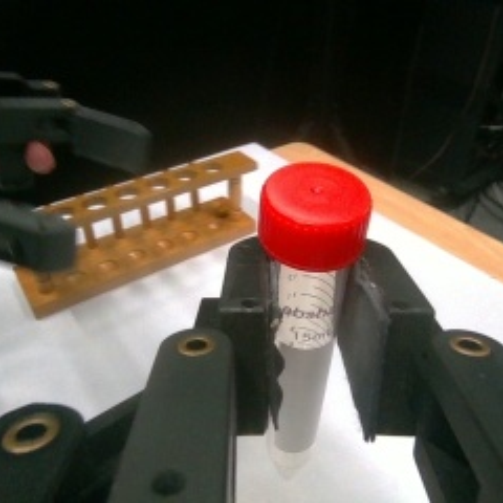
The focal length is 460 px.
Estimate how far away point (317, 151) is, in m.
0.728
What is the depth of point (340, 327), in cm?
9.5
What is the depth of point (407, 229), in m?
0.557
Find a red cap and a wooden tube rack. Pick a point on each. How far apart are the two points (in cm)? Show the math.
Red cap: at (315, 204), depth ~ 8.1 cm
Wooden tube rack: at (124, 250), depth ~ 45.7 cm
Difference in the image plane ~ 14.7 cm
Depth difference = 45.7 - 8.1 = 37.6 cm
Distance = sqrt(difference in the image plane**2 + depth difference**2) = sqrt(14.7**2 + 37.6**2) = 40.4 cm
